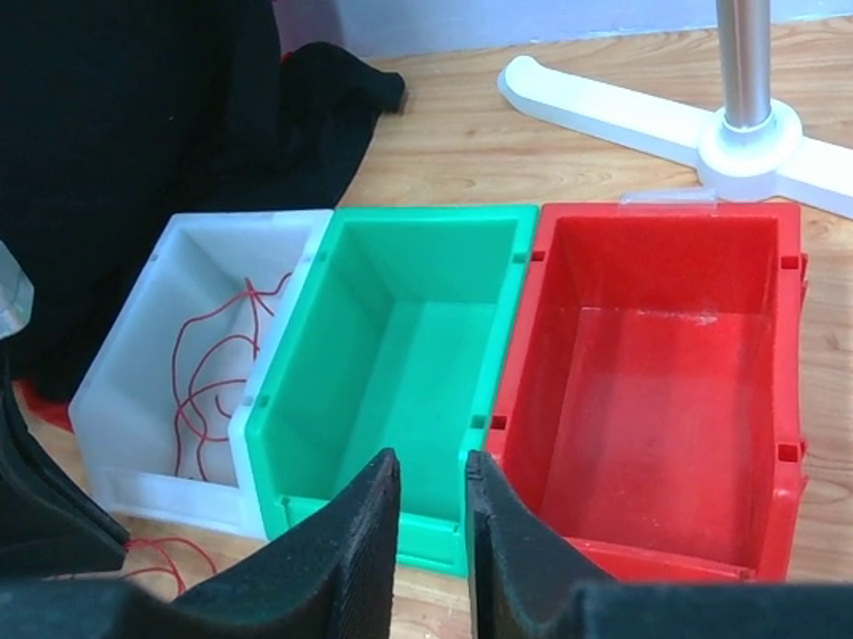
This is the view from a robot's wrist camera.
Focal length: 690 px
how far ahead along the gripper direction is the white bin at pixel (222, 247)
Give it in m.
That'd be 0.264 meters.
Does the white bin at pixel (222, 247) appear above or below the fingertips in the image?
The white bin at pixel (222, 247) appears above the fingertips in the image.
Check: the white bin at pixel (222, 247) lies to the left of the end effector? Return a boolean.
True
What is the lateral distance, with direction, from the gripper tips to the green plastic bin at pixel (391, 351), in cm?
That's 3.9 centimeters to the left.
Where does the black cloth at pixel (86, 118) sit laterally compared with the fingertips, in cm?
Roughly 21.6 centimeters to the left for the black cloth at pixel (86, 118).
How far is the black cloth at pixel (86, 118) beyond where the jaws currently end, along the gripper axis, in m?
0.293 meters.
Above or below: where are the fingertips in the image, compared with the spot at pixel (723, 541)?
The fingertips appear above the spot at pixel (723, 541) in the image.
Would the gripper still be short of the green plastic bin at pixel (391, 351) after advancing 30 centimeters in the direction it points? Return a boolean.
False
